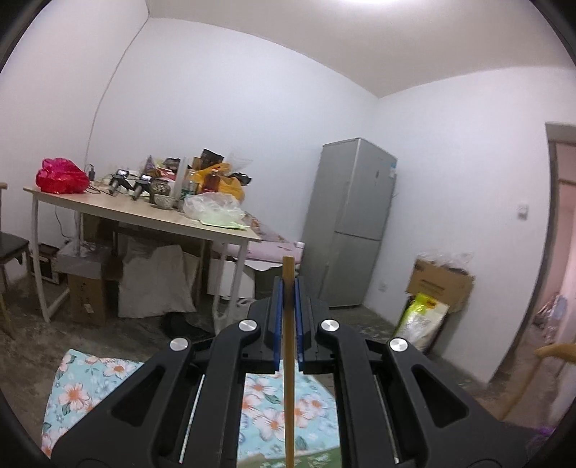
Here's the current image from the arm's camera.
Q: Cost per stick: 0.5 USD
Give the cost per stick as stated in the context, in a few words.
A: 0.5 USD
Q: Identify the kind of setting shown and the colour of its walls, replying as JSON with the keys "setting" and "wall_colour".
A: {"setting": "indoor room", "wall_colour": "white"}
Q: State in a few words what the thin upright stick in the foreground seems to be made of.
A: Wood or bamboo
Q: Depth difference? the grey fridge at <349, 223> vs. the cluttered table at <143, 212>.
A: 116 cm.
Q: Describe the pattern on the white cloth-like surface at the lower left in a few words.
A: Floral print
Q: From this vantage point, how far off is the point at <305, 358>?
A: 7 cm.
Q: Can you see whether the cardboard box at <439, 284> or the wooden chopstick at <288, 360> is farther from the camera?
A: The cardboard box.
